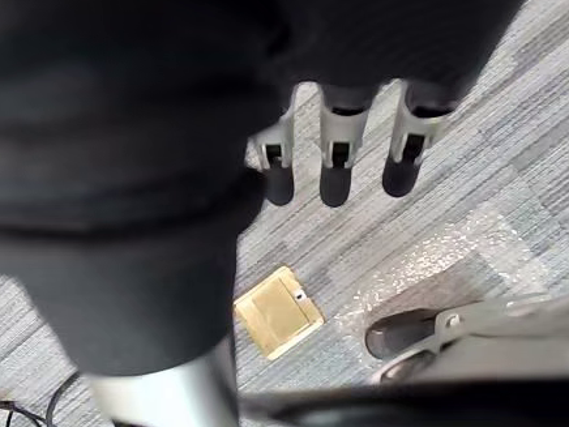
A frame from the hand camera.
**Range to the point at (x=306, y=332)?
A. 47 in
B. 102 in
C. 22 in
D. 10 in**
C

**Judging from the image, how far is the point at (x=325, y=176) from the point at (x=212, y=235)?
A. 9 in
B. 4 in
C. 6 in**
C

**Estimate the distance that separates the point at (x=306, y=332) and the point at (x=377, y=314).
A. 4 in
B. 3 in**
A

**The point at (x=325, y=176) or the point at (x=469, y=421), farther from camera?
A. the point at (x=325, y=176)
B. the point at (x=469, y=421)**
A

**How far is the point at (x=377, y=314) from where the picture was taken?
A. 39 in
B. 21 in**
B

**Which is the more distant of the point at (x=72, y=116) and the point at (x=469, y=361)?
A. the point at (x=72, y=116)
B. the point at (x=469, y=361)**
B

